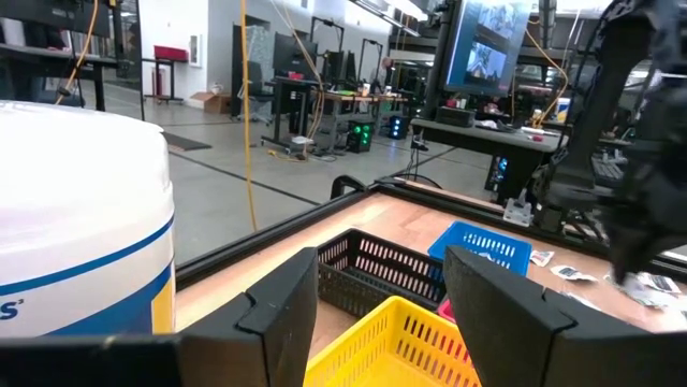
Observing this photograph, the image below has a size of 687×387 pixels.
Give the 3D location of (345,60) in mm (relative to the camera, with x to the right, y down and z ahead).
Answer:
(-16, -1807, 4594)

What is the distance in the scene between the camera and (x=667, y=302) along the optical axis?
51.2cm

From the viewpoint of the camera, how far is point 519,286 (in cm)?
7.5

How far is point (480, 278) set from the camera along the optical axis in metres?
0.082

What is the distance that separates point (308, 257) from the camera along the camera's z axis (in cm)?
9.6

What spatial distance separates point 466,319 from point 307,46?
4.685 m

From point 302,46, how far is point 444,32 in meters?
3.526

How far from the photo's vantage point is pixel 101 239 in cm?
10.8

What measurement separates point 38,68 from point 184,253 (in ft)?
4.764

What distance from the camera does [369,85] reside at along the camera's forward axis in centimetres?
475.8

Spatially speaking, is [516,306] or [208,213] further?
[208,213]

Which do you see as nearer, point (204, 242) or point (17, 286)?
point (17, 286)

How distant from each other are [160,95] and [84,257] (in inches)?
233.79

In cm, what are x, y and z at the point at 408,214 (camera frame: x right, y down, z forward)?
(12.7, 3.5, 71.3)

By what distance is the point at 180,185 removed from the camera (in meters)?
2.946

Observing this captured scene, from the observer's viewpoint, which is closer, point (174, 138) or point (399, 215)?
point (399, 215)

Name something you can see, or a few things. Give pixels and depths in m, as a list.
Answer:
- yellow tray [397,344]: 0.323 m

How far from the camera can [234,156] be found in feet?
12.937
